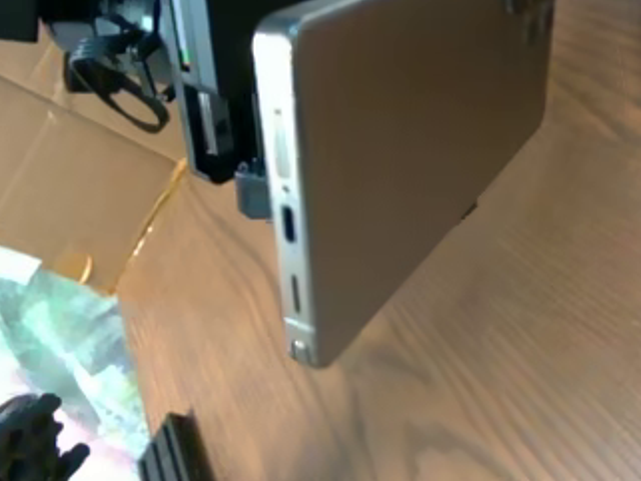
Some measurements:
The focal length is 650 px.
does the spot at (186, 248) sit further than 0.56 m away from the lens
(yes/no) Yes.
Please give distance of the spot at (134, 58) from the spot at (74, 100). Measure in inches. 25.1
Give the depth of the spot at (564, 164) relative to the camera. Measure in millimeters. 377
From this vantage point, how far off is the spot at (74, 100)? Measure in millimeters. 807
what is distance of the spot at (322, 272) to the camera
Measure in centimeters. 13.3
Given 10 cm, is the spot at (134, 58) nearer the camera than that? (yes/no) No.
